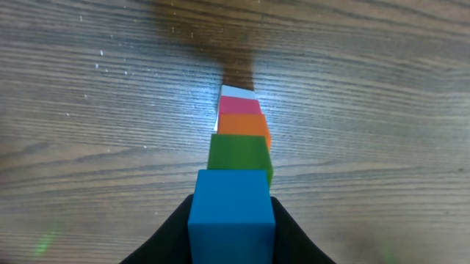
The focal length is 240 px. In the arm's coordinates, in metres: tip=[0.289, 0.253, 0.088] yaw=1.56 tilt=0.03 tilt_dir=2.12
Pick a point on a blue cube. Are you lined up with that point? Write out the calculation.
Blue cube: at (230, 202)
Going straight down, the gripper lands at: (234, 208)
Offset right in the image ≈ -0.002 m
Offset up in the image ≈ 0.017 m
Image right, in the arm's axes = (cos(yaw), sin(yaw)) = (cos(1.56), sin(1.56)) = (0.011, 1.000)
Image up, in the arm's axes = (-sin(yaw), cos(yaw)) = (-1.000, 0.011)
Move = offset right × image right + offset up × image up = -0.002 × (0.011, 1.000) + 0.017 × (-1.000, 0.011) = (-0.017, -0.002) m
Target = tip + move = (0.289, 0.253) + (-0.017, -0.002) = (0.272, 0.251) m
Distance to move = √((-0.017)² + (-0.002)²) = 0.017 m
Lined up (within 0.02 m)? 0.017 < 0.02, so yes
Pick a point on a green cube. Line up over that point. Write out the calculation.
Green cube: at (239, 153)
Going straight down, the gripper lands at: (234, 208)
Offset right in the image ≈ 0.002 m
Offset up in the image ≈ 0.019 m
Image right, in the arm's axes = (cos(yaw), sin(yaw)) = (cos(1.56), sin(1.56)) = (0.011, 1.000)
Image up, in the arm's axes = (-sin(yaw), cos(yaw)) = (-1.000, 0.011)
Move = offset right × image right + offset up × image up = 0.002 × (0.011, 1.000) + 0.019 × (-1.000, 0.011) = (-0.019, 0.002) m
Target = tip + move = (0.289, 0.253) + (-0.019, 0.002) = (0.270, 0.255) m
Distance to move = √((-0.019)² + 0.002²) = 0.019 m
Lined up already (within 0.02 m)? 0.019 < 0.02, so yes
